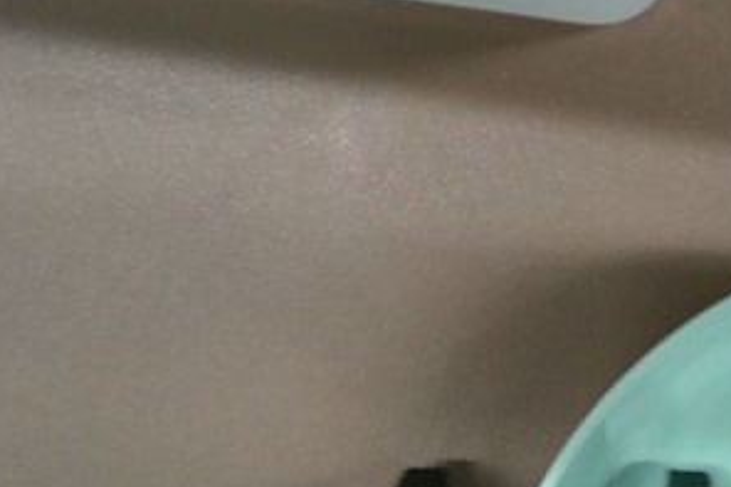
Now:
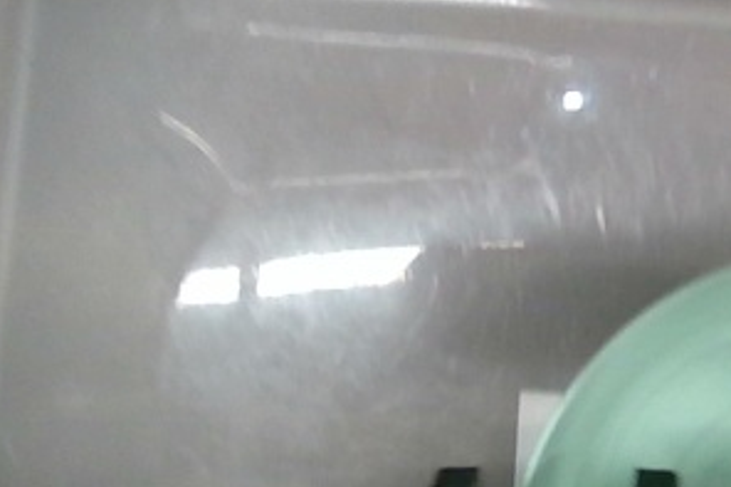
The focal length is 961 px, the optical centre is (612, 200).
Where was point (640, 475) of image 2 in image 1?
on the gripper
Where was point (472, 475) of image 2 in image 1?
on the gripper
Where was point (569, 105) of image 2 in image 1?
out of view
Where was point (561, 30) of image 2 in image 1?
out of view
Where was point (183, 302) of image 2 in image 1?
out of view
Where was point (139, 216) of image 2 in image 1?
out of view
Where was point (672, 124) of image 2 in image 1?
out of view
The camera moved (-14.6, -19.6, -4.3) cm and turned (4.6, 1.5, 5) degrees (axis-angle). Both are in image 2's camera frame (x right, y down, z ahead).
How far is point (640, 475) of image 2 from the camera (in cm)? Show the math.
Match in image 1: it moves with the camera, so can't triangulate
Estimated depth ~ 15.7 cm
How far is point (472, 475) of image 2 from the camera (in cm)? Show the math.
Match in image 1: it moves with the camera, so can't triangulate
Estimated depth ~ 15.7 cm
